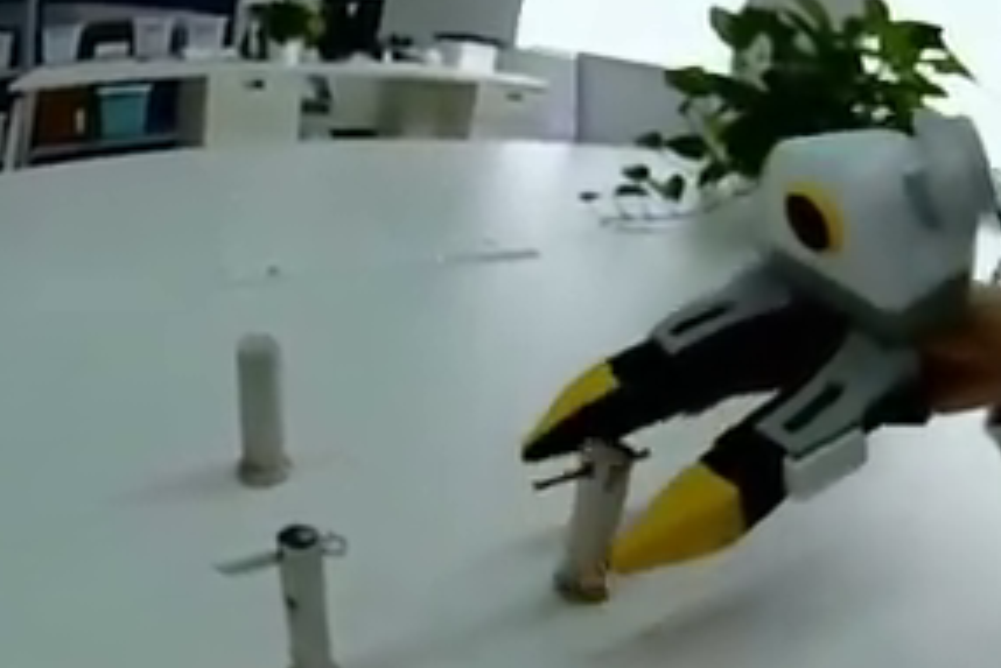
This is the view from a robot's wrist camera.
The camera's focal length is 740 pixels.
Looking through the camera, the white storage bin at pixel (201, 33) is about 390 centimeters away.
